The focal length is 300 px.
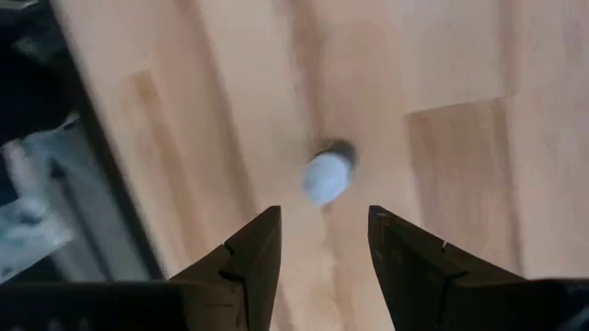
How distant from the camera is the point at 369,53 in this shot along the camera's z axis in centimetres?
13.1

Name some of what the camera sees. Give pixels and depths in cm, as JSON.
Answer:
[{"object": "single white-capped bottle", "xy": [328, 174], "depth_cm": 11.7}]

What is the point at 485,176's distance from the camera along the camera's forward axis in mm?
132

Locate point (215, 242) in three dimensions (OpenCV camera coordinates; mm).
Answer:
(-54, 50, 195)

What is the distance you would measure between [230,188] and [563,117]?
0.527 feet

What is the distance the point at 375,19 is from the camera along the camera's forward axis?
126 mm

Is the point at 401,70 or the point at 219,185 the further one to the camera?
the point at 219,185

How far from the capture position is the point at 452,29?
11.9 centimetres

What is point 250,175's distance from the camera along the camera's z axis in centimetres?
17.0

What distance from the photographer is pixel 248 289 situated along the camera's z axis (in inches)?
2.46

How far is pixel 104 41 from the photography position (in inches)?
6.80

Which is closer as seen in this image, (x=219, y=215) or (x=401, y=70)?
(x=401, y=70)

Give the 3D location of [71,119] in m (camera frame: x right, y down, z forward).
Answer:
(-0.155, -0.032, 0.201)

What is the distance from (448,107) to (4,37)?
0.25 m

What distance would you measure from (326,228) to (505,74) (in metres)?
0.11

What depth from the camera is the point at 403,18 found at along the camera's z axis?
12.3cm

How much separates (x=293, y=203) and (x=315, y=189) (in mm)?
55

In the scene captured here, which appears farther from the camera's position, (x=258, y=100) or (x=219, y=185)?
(x=219, y=185)
